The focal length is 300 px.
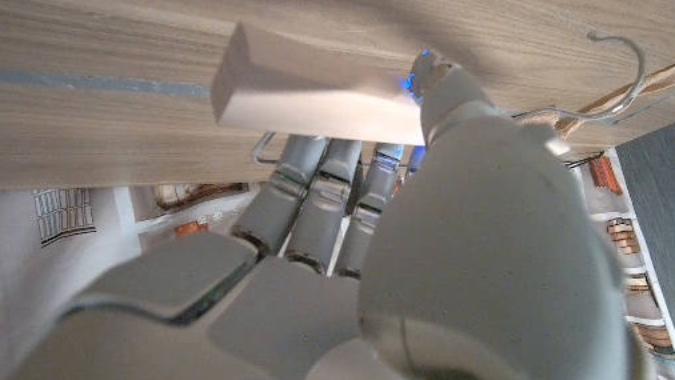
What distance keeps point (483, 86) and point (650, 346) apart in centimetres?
97.5

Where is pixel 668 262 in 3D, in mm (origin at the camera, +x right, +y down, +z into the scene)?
(1766, 351, 1334)

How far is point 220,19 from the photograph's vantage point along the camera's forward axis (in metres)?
0.24

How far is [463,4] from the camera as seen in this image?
0.24 m

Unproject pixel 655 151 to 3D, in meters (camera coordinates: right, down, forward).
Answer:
(1.705, -0.196, 1.383)

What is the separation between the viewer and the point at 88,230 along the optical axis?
0.49 meters

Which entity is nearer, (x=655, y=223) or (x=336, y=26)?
(x=336, y=26)

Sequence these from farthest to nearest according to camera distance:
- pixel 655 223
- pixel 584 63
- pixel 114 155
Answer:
1. pixel 655 223
2. pixel 114 155
3. pixel 584 63

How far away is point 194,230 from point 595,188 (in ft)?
3.44

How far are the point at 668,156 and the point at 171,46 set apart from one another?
214.1 centimetres

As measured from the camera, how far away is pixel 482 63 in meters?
0.32

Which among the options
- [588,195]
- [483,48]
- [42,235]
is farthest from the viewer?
[588,195]

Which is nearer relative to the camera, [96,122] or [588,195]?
[96,122]

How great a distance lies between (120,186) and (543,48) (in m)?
0.60

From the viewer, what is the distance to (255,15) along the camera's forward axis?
0.778ft

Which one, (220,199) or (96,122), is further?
(220,199)

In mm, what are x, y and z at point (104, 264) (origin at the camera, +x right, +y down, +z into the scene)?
(-338, 104, 484)

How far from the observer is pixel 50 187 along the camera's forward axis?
18.48 inches

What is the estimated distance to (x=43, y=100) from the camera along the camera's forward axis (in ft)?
0.99

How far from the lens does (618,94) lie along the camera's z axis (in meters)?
0.42

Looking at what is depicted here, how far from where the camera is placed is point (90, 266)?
1.569 feet

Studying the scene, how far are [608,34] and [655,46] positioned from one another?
0.10 metres

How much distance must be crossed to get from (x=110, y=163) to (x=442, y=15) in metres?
0.43
